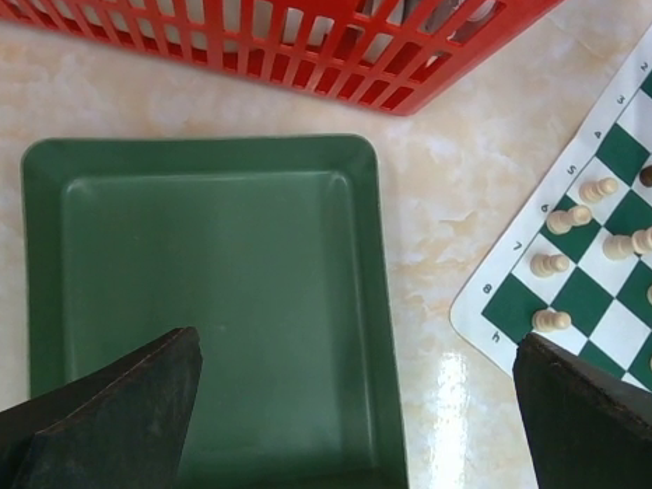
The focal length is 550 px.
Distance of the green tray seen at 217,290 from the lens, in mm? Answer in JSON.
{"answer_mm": 338}
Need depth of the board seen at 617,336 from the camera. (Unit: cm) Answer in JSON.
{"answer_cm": 37.4}
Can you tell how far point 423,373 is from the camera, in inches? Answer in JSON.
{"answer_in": 13.8}
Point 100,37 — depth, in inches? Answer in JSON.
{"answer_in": 13.1}
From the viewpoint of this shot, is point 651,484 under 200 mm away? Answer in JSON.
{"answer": true}
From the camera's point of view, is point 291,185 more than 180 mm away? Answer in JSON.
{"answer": true}
